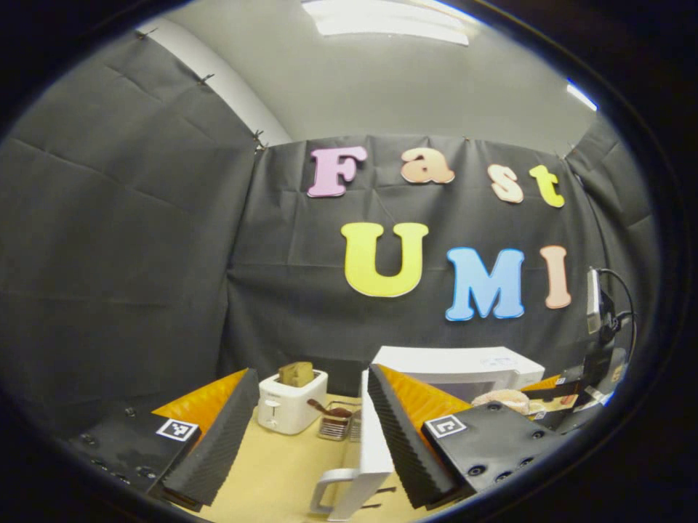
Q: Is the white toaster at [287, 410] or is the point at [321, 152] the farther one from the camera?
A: The point at [321, 152]
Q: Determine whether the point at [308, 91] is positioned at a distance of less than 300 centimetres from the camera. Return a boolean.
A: True
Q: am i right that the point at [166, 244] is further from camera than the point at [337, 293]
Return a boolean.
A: False
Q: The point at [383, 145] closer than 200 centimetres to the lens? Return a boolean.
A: True
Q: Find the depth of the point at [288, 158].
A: Roughly 116.8 centimetres
